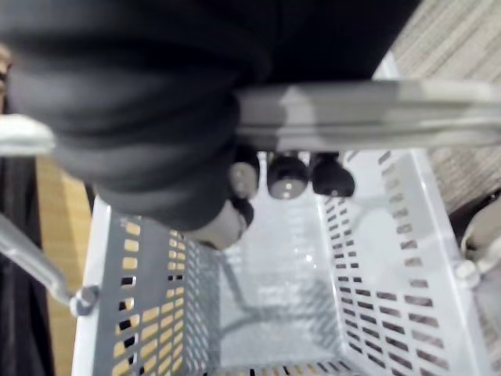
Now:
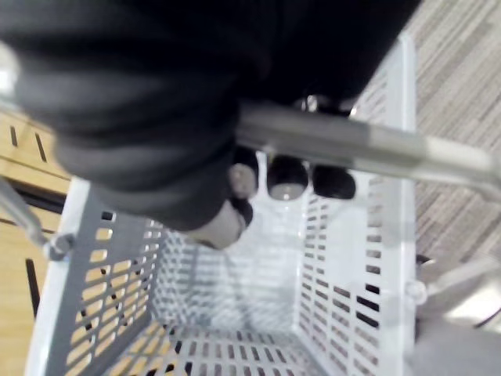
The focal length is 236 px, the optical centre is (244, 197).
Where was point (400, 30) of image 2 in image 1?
on the gripper
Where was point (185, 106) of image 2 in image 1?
on the gripper
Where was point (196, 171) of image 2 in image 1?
on the gripper
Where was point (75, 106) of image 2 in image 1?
on the gripper
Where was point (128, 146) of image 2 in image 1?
on the gripper
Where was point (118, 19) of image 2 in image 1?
on the gripper
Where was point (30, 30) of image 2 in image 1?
on the gripper
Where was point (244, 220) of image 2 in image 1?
on the gripper
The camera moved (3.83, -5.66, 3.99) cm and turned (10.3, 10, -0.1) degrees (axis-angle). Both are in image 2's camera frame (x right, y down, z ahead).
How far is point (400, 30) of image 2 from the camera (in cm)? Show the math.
Match in image 1: it moves with the camera, so can't triangulate
Depth ≈ 5.8 cm
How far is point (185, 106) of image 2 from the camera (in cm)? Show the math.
Match in image 1: it moves with the camera, so can't triangulate
Depth ≈ 4.9 cm
